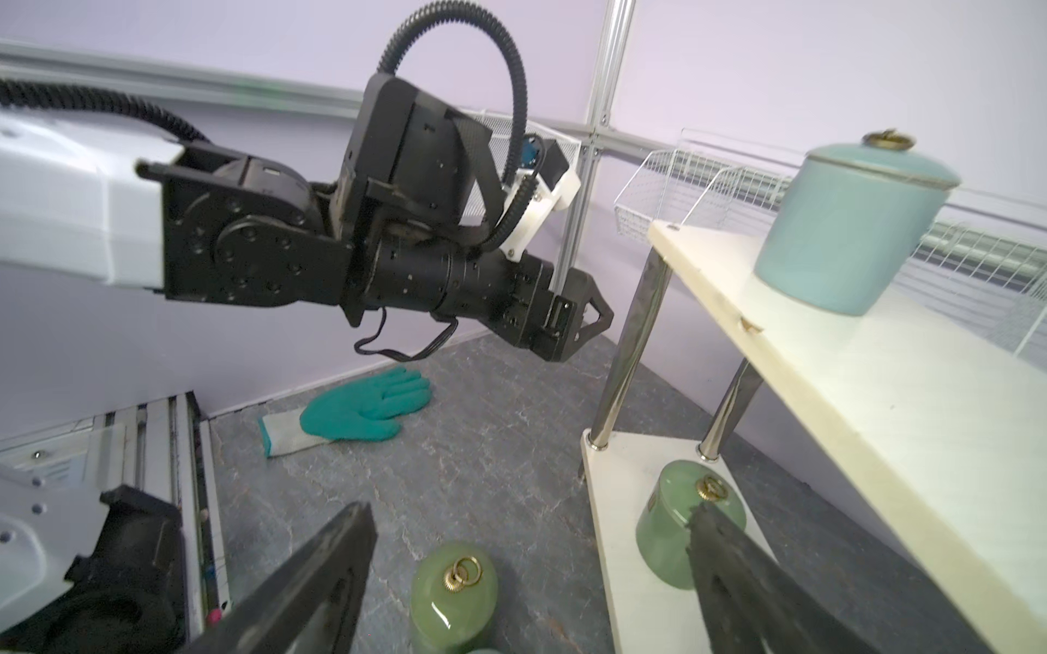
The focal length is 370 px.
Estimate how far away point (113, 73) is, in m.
0.336
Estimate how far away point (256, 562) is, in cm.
37.6
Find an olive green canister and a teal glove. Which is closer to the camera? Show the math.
Olive green canister: at (663, 526), depth ~ 35.4 cm
Teal glove: at (363, 413), depth ~ 53.4 cm
Compare the depths: 35.4 < 53.4
Answer: olive green canister
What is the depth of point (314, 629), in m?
0.080
